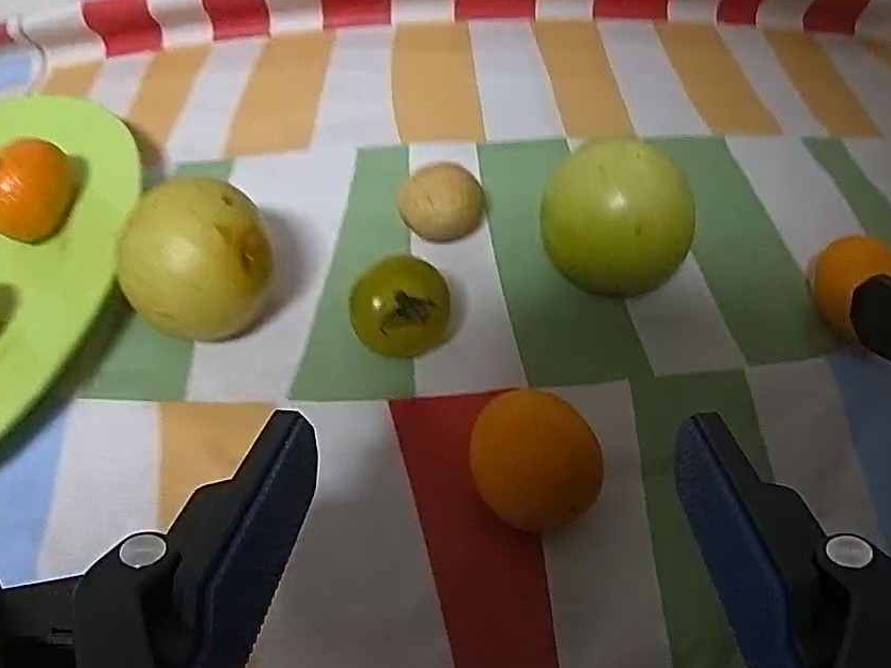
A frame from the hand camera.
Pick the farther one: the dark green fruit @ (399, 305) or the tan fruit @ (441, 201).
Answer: the tan fruit
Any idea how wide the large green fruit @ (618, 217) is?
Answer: 0.05 m
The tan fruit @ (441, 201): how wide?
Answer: 0.03 m
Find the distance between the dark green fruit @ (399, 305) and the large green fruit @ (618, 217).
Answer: 0.07 m
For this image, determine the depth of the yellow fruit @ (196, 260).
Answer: 0.17 m
